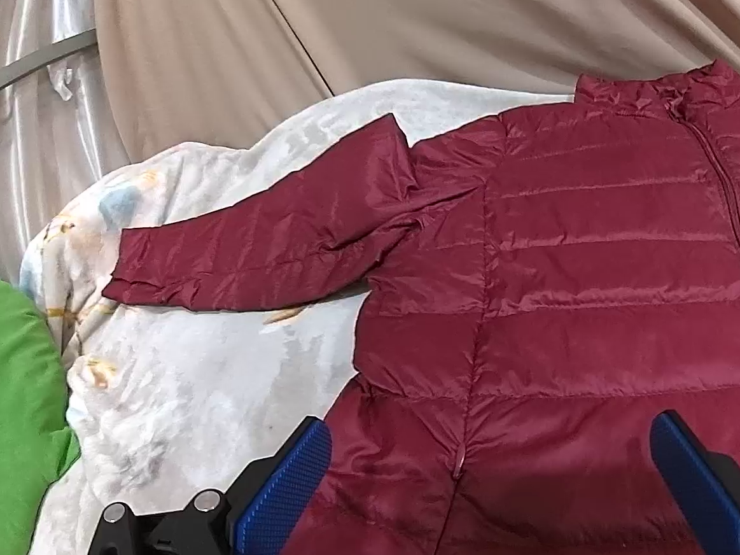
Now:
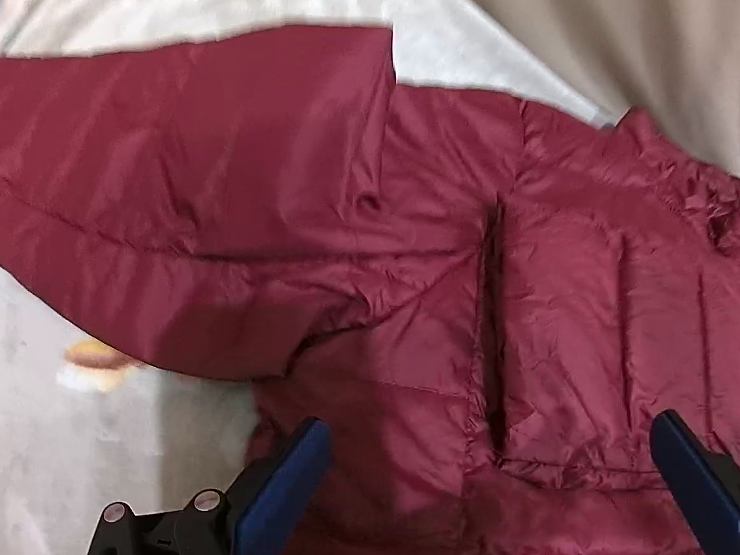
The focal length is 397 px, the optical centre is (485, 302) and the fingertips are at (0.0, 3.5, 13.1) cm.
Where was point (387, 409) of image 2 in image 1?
[435, 257]
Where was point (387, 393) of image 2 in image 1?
[435, 253]
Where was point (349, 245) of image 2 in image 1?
[406, 207]
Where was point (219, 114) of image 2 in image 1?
[325, 190]
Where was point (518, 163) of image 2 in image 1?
[505, 145]
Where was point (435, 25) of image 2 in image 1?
[431, 105]
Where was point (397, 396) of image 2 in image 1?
[441, 252]
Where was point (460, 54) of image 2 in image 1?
[455, 112]
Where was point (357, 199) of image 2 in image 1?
[406, 189]
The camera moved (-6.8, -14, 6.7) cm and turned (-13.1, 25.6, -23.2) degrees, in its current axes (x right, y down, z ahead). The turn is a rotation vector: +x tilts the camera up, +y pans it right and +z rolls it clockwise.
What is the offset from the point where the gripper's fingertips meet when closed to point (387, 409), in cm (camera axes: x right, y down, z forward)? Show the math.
Same point in image 1: (435, 257)
Lens distortion: small
With the camera's turn undone = (435, 257) rotated by (13.1, -25.6, 23.2) degrees = (275, 84)
Parallax in y = 84 − 409 = -325 px
Pixels from centre = 84 − 302 = -218 px
Depth = (focal length × move down − pixels from centre × move ahead) ÷ parallax = (397 × (-14) − (-218) × 6.7) ÷ (-325) = (-5558 − (-1460.6)) ÷ (-325) = -4097.4 ÷ (-325) = 12.6 cm
Right of the camera ≈ -3.3 cm
Down from the camera ≈ 3.6 cm
From the fingertips = (right, down, depth) − fingertips = (-3.3, 3.6, 12.6) − (0.0, 3.5, 13.1) = (-3.3, 0.1, -0.5) cm
Is that point where the fingertips would close? maybe
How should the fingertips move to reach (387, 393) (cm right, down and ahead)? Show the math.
Same point in image 1: (435, 253)
Lens distortion: small
With the camera's turn undone = (435, 253) rotated by (13.1, -25.6, 23.2) degrees = (276, 79)
Parallax in y = 79 − 393 = -314 px
Pixels from centre = 79 − 302 = -223 px
Depth = (focal length × move down − pixels from centre × move ahead) ÷ parallax = (397 × (-14) − (-223) × 6.7) ÷ (-314) = (-5558 − (-1494.1)) ÷ (-314) = -4063.9 ÷ (-314) = 12.9 cm
Right of the camera = (x − centre x) × depth ÷ focal length = (387 − 485) × 12.9 ÷ 397 = -3.2 cm
Down from the camera = (y − centre y) × depth ÷ focal length = (393 − 302) × 12.9 ÷ 397 = 3.0 cm
From the fingertips = (right, down, depth) − fingertips = (-3.2, 3.0, 12.9) − (0.0, 3.5, 13.1) = (-3.2, -0.5, -0.2) cm
Is that point where the fingertips would close? maybe
